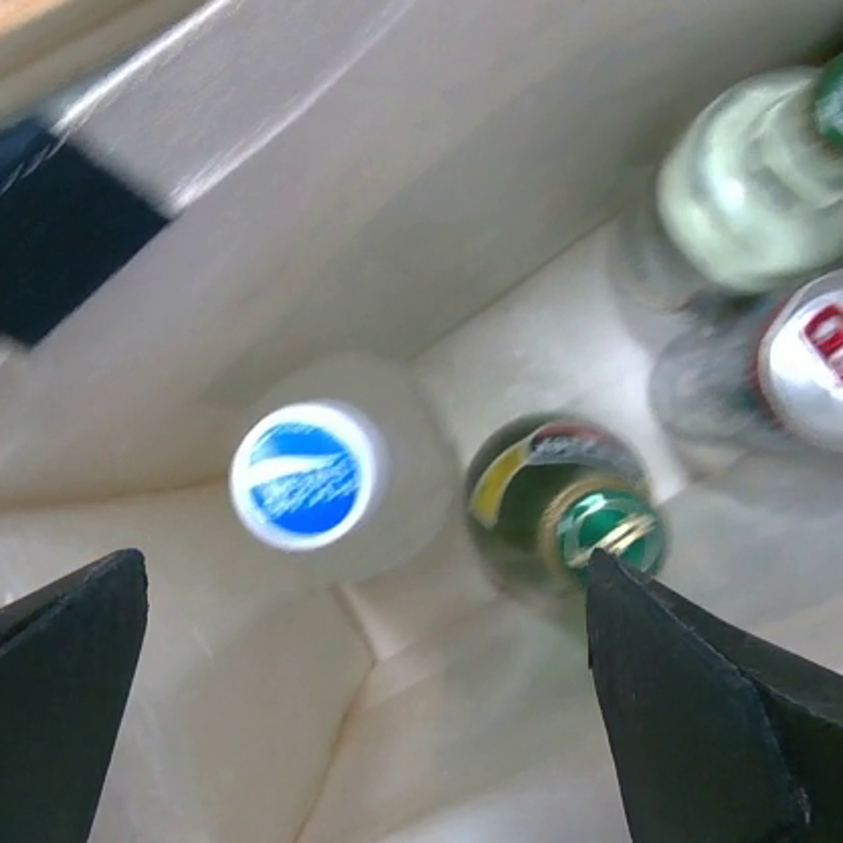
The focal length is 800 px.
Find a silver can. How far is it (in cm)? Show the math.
Location: (839, 364)
Endpoints: (803, 286), (803, 443)
Apparent size = 443 − 286 = 157 px
Physical size ≈ 4.5 cm
Depth = focal length × physical size / apparent size = 800 × 4.5 / 157 = 22.9 cm
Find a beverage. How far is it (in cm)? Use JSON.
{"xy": [775, 180], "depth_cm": 21.5}
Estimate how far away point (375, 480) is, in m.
0.163
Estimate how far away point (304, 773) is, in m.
0.229
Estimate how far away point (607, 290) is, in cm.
35.4
